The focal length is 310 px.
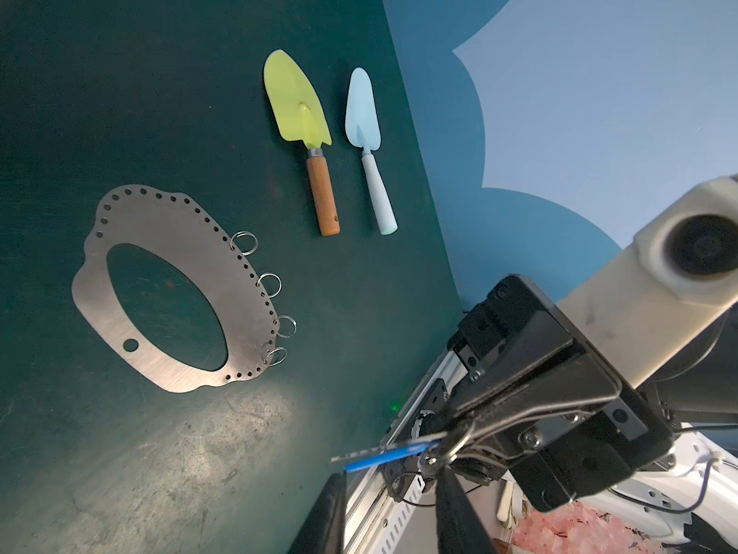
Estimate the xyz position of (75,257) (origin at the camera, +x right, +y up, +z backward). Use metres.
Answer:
(-0.192, 0.011, -0.221)

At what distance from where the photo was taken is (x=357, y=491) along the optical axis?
14.62 inches

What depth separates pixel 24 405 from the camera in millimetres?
193

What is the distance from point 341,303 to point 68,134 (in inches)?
10.21

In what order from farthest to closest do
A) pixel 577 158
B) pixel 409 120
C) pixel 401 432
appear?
pixel 409 120 → pixel 577 158 → pixel 401 432

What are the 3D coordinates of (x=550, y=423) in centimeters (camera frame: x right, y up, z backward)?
(8.4, -6.3, -13.3)

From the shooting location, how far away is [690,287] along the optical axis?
104mm

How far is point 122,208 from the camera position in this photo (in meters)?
0.24

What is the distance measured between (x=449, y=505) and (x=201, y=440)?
0.25 m

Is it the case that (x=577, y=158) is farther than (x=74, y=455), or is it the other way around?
(x=577, y=158)

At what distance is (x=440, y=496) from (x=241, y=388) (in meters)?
0.25

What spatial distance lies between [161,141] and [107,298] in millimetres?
121

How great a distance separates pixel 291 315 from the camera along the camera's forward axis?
0.34 meters

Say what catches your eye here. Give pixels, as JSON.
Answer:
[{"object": "small rings", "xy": [270, 283]}, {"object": "keyring", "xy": [276, 356]}]

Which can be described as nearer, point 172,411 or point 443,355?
point 172,411

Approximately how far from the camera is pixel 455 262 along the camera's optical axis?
2.188 ft

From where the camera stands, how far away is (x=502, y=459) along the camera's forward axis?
152 mm

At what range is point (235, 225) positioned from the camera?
30.4 cm
